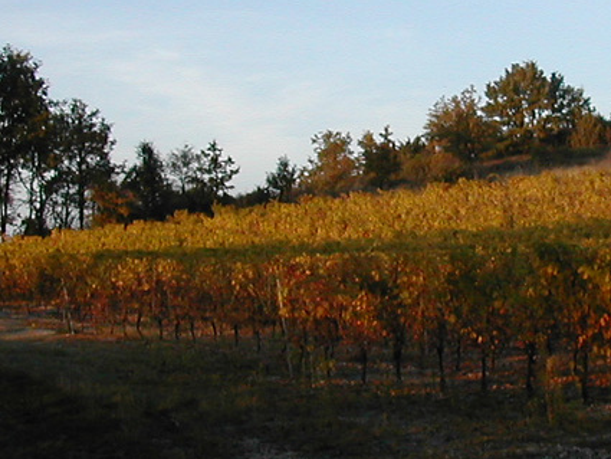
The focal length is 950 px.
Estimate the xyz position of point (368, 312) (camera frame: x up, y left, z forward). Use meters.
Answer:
(-1.20, -0.93, 13.89)

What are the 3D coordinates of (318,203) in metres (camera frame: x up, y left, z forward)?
(1.07, -0.58, 39.36)

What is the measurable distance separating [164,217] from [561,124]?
25.8m

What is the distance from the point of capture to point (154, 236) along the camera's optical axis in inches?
1398

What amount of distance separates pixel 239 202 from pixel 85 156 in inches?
652

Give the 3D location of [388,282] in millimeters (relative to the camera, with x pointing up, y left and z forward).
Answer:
(-771, -1224, 13934)

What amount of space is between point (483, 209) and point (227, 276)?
12494 millimetres

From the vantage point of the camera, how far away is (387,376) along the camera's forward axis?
15.4 metres

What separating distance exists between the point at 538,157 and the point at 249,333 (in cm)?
2721

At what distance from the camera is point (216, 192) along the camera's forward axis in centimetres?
6372

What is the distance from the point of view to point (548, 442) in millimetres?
9995

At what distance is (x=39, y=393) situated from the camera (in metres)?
14.1

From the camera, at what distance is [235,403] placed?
1310 cm

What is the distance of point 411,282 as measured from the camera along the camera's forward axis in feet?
43.5

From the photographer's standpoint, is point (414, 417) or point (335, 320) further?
point (335, 320)

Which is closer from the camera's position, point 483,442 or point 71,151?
point 483,442

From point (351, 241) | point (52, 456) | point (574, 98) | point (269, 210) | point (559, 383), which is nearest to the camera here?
point (52, 456)

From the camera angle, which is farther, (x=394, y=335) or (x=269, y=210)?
(x=269, y=210)

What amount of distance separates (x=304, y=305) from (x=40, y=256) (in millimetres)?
19330

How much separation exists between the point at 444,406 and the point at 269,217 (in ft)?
78.3

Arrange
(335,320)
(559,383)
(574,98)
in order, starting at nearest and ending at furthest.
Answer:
1. (559,383)
2. (335,320)
3. (574,98)

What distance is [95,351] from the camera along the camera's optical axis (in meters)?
20.0

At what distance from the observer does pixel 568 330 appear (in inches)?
444
